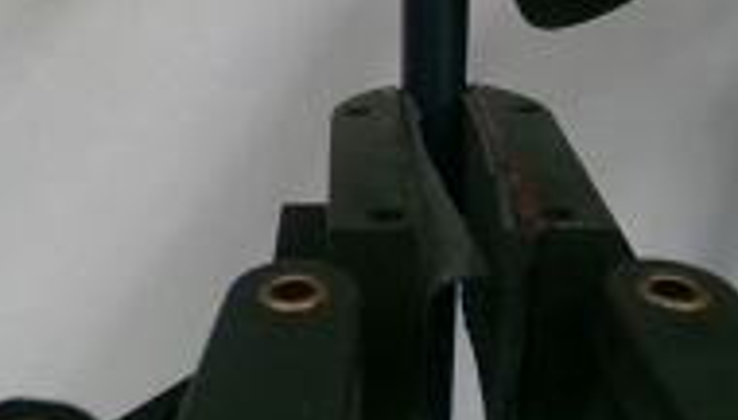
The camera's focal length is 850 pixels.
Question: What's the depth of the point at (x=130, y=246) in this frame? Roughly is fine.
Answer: 211mm.

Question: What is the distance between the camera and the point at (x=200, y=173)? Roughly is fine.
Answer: 222mm.

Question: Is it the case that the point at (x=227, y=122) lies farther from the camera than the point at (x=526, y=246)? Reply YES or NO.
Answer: YES.

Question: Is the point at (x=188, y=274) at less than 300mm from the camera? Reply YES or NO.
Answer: YES.

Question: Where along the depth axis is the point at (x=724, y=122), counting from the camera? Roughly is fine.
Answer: 233mm.

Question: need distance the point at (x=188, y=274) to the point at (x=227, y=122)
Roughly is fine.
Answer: 46mm.

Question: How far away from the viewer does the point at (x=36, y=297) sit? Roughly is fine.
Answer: 203mm.

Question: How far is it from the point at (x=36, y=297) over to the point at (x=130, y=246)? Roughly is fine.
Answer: 24mm.

